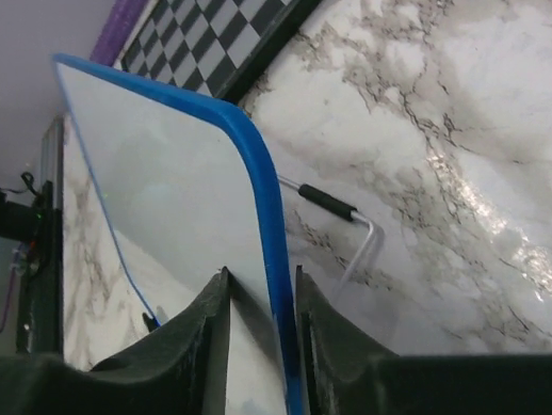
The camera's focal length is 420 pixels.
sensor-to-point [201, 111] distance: 12 centimetres.
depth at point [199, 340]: 9 centimetres.
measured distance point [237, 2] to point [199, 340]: 43 centimetres.
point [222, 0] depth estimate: 47 centimetres.
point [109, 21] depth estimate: 73 centimetres.
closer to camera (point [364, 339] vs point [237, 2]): Point [364, 339].
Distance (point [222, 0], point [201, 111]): 40 centimetres.
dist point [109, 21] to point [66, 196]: 31 centimetres.
